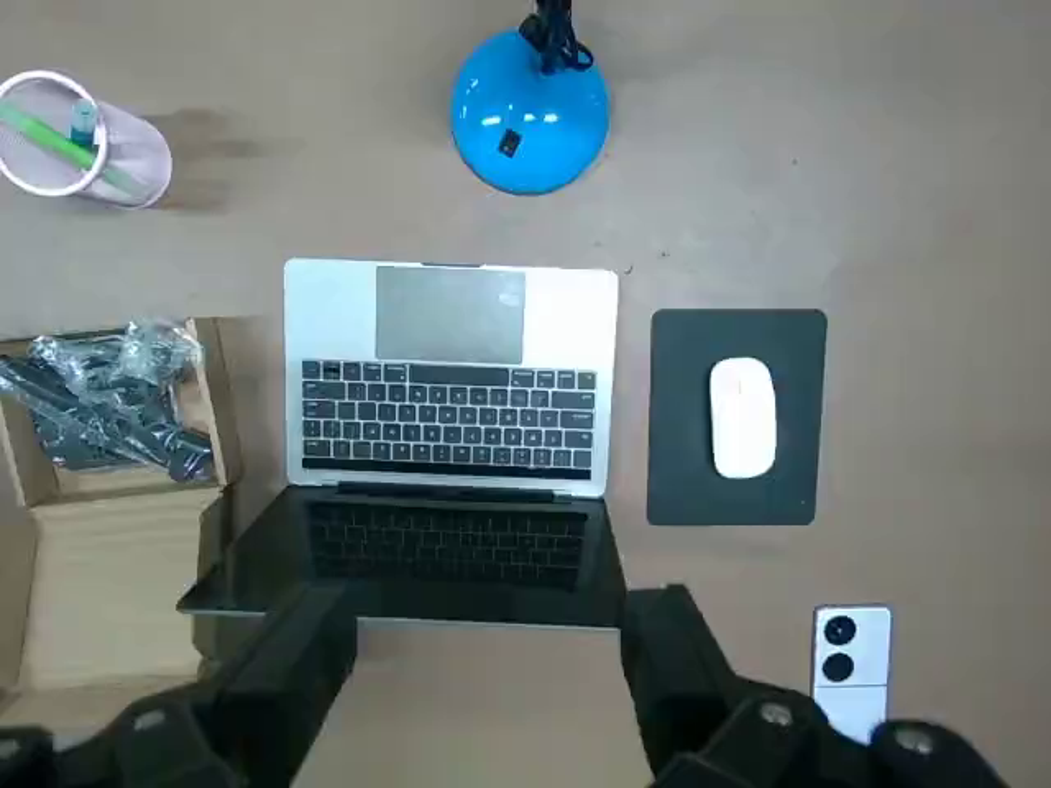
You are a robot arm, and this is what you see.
Shifting the open laptop at (x=452, y=411) which way, left or right in the camera view, would widen the horizontal gap between it and the mouse at (x=743, y=417)? left
Which way, right or left, should the view swing so the shot moves off the phone at (x=851, y=657) and onto the open laptop at (x=452, y=411)? left
A puck slides from the phone at (x=851, y=657) horizontally toward the left border of the image. Will it go over the image's central vertical line? yes
To get rid of the mouse at (x=743, y=417) with a single half-width crop, which side should I cut away, right or left? right
